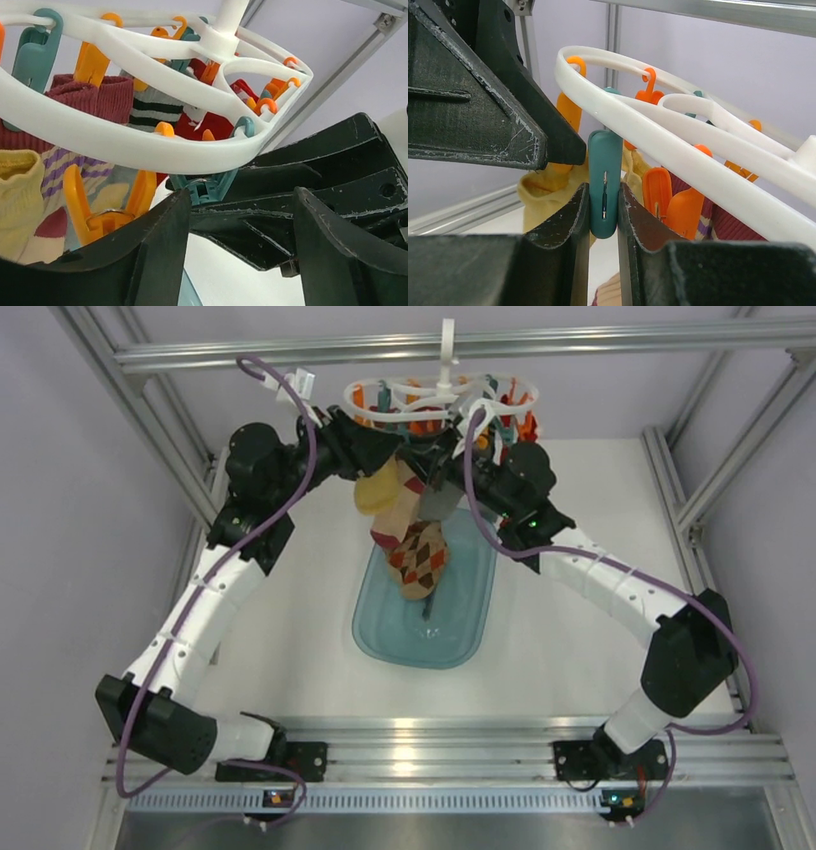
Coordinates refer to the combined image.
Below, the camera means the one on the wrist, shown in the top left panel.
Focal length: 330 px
Q1. 200 millimetres forward along the gripper axis — would that still leave it short of the maroon ribbed sock near x=92, y=90?
A1. no

Q2. 300 millimetres forward along the gripper axis — would that still leave it short of the striped sock near x=154, y=107?
A2. no

Q3. Does the ray from the fingers go within 50 millimetres of the striped sock near x=154, y=107?
A3. no

Q4. I need to line up with the maroon ribbed sock near x=92, y=90. How far sideways, in mm?
A4. 102 millimetres to the left, roughly.

